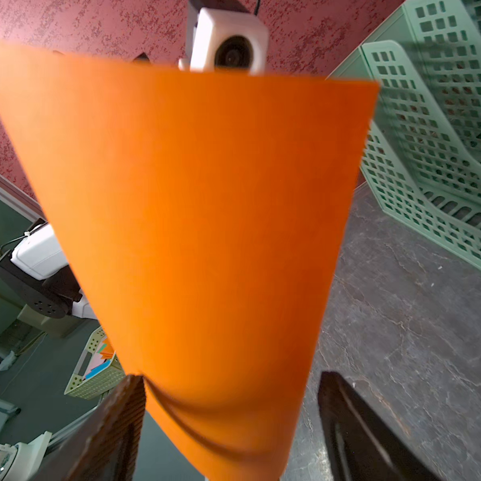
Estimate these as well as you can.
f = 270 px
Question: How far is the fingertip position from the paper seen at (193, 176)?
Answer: Distance is 0.075 meters.

